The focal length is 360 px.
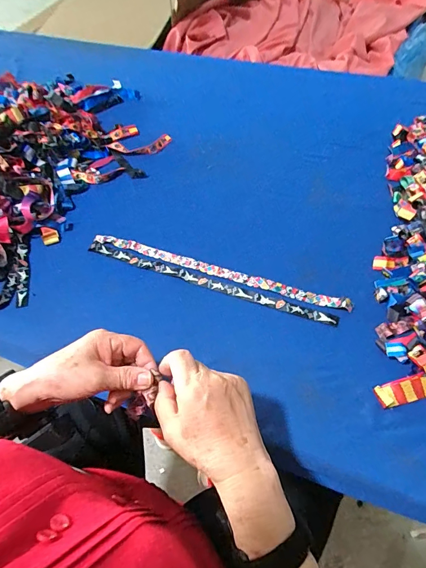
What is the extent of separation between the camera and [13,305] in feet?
1.89

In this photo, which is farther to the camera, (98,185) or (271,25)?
(271,25)

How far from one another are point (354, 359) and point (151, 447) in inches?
33.19

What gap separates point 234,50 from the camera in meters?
1.68

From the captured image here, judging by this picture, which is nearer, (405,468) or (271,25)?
(405,468)

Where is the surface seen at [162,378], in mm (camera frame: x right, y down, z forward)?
(-57, 106, 402)

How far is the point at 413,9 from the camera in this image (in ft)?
5.52

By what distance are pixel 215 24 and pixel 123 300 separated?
1790 mm

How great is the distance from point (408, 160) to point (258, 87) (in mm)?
456

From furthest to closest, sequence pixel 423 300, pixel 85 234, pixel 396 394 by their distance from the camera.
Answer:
1. pixel 85 234
2. pixel 423 300
3. pixel 396 394

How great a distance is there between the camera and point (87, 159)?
0.79 metres

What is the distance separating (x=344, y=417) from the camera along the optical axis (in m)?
0.45

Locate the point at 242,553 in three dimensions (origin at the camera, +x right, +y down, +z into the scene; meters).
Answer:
(0.025, 0.230, 0.305)

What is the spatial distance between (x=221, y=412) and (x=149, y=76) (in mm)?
1031

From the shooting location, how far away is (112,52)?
1.03 metres

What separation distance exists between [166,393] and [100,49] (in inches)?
42.80

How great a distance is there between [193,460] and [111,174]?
613 millimetres

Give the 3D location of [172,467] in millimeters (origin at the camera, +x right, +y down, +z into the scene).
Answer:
(-123, 560, 1095)

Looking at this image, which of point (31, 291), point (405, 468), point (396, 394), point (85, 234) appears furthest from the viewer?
point (85, 234)

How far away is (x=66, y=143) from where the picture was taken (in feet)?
2.51

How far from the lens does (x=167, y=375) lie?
0.40m

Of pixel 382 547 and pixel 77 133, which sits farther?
pixel 382 547

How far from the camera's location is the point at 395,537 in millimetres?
956
